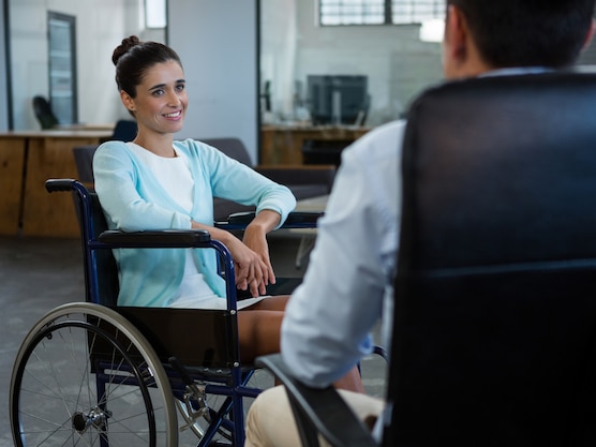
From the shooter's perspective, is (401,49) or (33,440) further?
(401,49)

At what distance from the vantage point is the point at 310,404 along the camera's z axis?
112cm

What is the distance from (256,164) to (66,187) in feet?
19.7

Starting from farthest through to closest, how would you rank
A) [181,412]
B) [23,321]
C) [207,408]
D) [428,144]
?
[23,321] > [181,412] > [207,408] > [428,144]

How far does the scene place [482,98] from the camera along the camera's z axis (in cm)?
92

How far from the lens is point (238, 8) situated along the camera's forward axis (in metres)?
7.71

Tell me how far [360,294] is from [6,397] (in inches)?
93.2

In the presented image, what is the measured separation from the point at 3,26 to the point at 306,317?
8.98 m

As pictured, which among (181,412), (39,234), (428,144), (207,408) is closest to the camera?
(428,144)

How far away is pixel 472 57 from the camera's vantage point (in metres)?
1.03

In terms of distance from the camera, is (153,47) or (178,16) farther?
(178,16)

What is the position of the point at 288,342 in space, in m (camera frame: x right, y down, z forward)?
(-0.01, 0.15, 1.11)

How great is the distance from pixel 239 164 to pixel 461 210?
1.40 m

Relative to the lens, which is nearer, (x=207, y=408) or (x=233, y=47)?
(x=207, y=408)

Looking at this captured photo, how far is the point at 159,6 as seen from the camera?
8420 mm

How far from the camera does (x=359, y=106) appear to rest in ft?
25.3

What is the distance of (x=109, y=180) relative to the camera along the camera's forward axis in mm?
2000

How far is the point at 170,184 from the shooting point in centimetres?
214

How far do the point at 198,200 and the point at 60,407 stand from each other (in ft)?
3.93

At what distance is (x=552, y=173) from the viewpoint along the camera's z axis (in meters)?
0.94

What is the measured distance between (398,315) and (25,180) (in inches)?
260

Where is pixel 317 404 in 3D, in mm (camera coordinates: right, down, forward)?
(25, 224, 1119)

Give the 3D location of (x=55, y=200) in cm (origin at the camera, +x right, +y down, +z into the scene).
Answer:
(-191, -18, 706)
